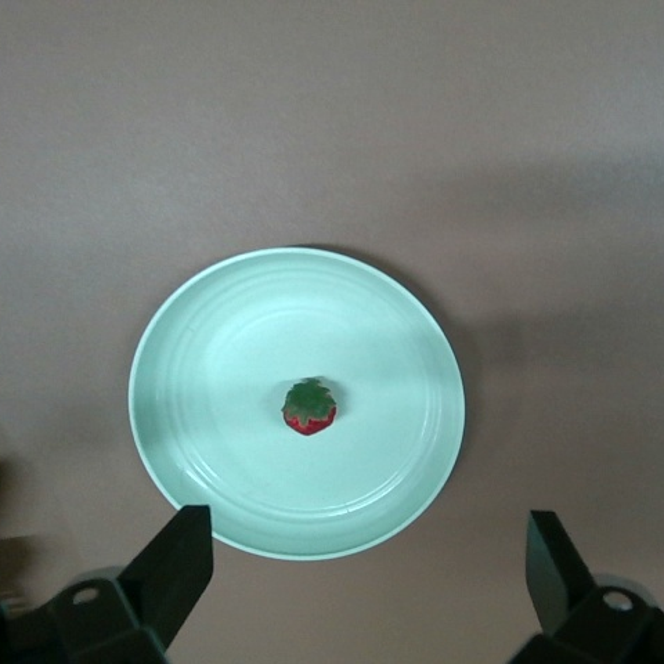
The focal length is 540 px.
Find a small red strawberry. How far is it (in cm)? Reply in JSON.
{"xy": [309, 408], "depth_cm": 31.4}
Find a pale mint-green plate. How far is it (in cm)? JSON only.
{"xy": [269, 318], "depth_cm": 32.6}
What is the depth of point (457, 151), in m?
0.31
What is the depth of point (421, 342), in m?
0.32
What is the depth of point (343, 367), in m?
0.34
